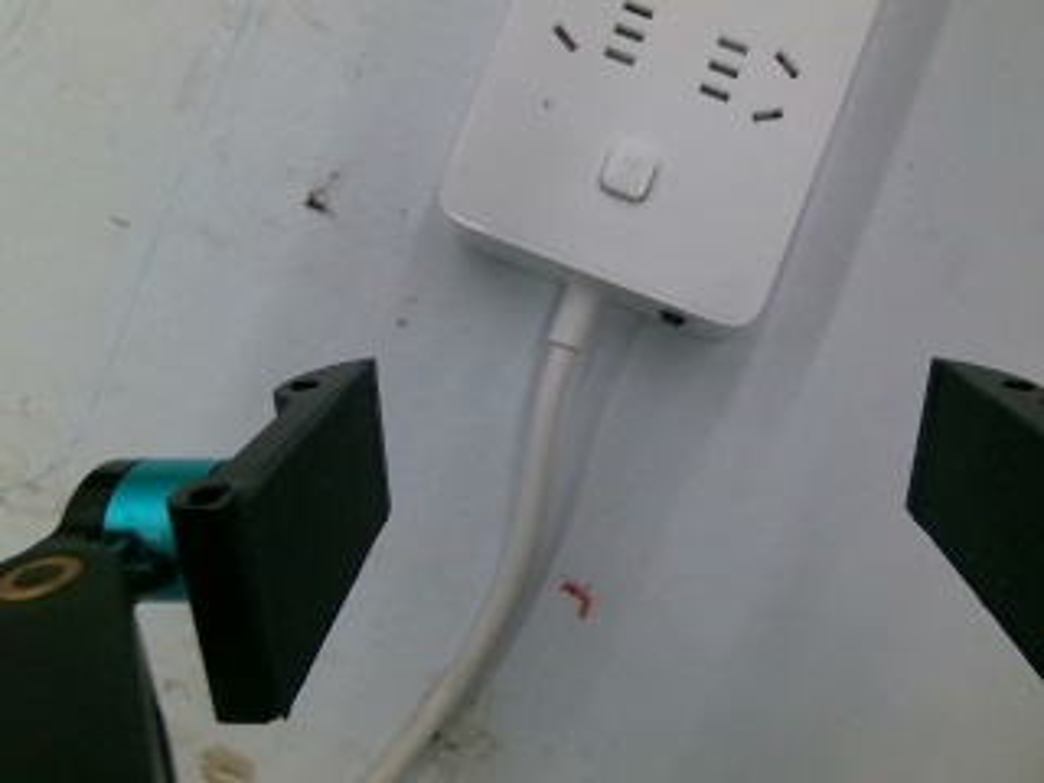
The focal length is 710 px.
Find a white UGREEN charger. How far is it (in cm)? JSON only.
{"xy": [650, 115], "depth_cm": 17.4}
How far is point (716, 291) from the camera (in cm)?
17.4
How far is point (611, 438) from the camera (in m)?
0.202
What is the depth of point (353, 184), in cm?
20.4
